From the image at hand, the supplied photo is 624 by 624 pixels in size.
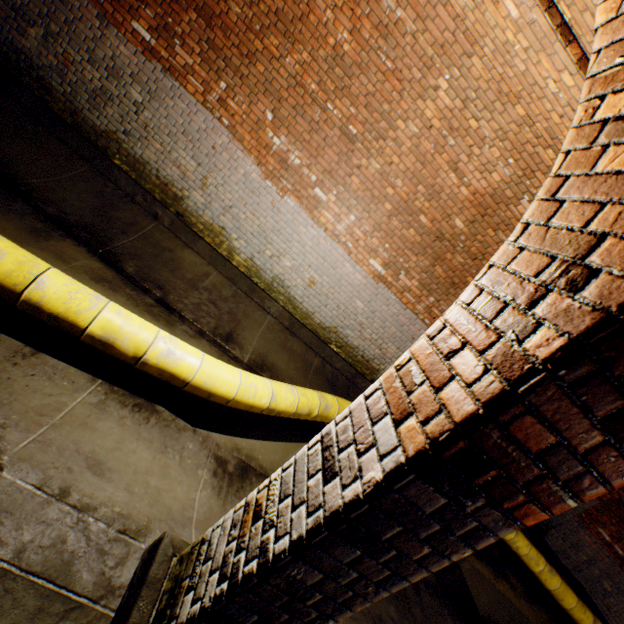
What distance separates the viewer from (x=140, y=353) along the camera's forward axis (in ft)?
9.20

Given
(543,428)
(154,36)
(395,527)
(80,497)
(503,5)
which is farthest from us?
(154,36)

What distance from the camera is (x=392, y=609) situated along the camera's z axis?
3.33 m

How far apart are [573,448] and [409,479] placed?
1.50 feet

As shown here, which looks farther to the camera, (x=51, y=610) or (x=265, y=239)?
(x=265, y=239)

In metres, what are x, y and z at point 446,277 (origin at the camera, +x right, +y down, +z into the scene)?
(2.47, -0.64, 5.75)

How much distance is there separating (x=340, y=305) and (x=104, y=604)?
504 centimetres

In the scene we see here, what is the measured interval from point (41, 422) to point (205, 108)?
478 cm

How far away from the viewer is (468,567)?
554 cm

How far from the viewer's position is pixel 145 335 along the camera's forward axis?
2.83 meters

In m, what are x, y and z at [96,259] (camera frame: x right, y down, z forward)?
(-2.92, -0.71, 4.22)

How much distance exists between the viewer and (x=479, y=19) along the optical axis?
9.31 ft

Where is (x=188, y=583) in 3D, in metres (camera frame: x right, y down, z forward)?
(-0.58, 1.27, 1.46)

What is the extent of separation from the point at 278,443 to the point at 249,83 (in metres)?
5.26

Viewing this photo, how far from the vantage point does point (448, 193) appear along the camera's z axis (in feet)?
15.9

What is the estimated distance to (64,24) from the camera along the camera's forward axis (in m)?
4.50

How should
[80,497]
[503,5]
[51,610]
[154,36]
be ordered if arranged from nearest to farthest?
[51,610], [80,497], [503,5], [154,36]

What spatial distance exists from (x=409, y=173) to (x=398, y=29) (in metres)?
1.74

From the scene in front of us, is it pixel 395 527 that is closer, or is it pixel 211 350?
pixel 395 527

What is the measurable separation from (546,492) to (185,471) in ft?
8.98

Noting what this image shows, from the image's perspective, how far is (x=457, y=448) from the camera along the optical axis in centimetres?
89

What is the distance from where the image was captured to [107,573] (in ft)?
5.53

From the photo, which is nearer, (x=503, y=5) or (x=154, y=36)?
(x=503, y=5)
